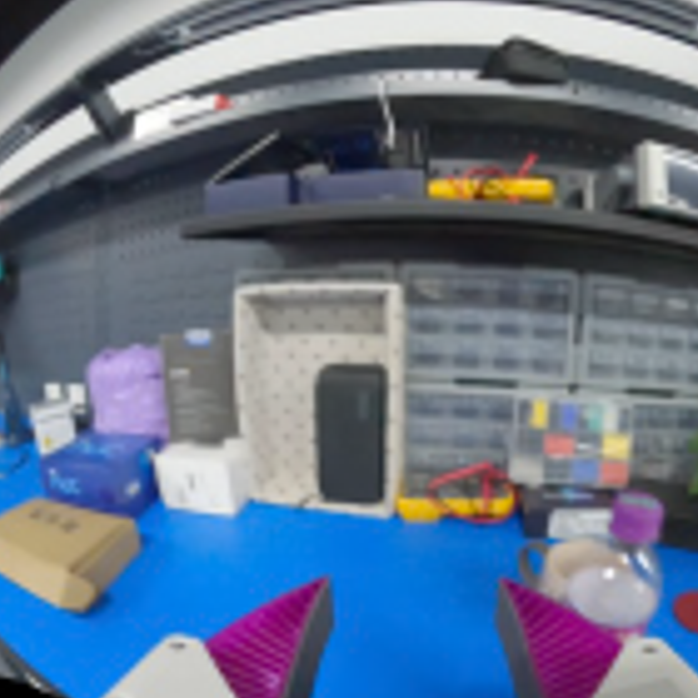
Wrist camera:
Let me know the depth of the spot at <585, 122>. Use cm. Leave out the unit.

58.5

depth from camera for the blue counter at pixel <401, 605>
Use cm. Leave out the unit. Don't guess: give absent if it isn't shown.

42.2

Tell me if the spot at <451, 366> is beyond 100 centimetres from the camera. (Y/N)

N

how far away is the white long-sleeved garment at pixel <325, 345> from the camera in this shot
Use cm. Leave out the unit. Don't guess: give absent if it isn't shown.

absent

